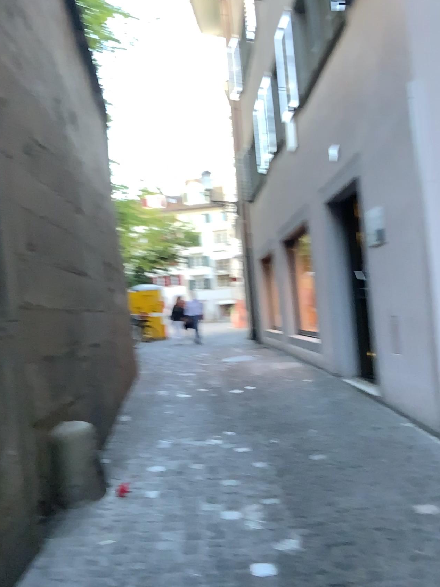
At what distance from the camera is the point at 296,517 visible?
2866mm

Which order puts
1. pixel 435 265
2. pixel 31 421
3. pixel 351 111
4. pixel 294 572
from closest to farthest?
pixel 294 572 → pixel 31 421 → pixel 435 265 → pixel 351 111

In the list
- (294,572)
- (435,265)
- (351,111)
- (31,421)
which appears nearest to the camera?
(294,572)

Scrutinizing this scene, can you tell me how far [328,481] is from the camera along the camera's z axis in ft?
10.9

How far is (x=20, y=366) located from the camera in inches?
98.1

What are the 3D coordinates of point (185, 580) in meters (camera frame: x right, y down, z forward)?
(-0.15, 1.21, 2.34)

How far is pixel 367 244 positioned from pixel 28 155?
96.2 inches

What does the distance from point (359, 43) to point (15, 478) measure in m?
3.70

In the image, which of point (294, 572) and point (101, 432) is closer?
point (294, 572)

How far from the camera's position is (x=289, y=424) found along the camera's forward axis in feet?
15.4

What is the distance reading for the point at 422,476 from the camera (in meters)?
3.31

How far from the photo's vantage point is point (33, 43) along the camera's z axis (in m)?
3.53

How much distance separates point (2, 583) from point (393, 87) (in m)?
3.87

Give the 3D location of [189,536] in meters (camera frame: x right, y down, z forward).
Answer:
(-0.15, 1.20, 2.76)

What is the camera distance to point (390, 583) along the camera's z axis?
2183mm

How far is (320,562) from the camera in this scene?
239 cm

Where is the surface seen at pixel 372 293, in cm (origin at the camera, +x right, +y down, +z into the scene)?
(114, 0, 416)

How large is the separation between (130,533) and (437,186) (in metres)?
2.94

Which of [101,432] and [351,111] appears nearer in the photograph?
[101,432]

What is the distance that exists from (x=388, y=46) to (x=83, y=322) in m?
2.92

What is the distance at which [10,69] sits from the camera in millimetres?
3082

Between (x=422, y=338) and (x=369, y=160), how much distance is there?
1.38 meters

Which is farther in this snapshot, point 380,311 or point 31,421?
point 380,311
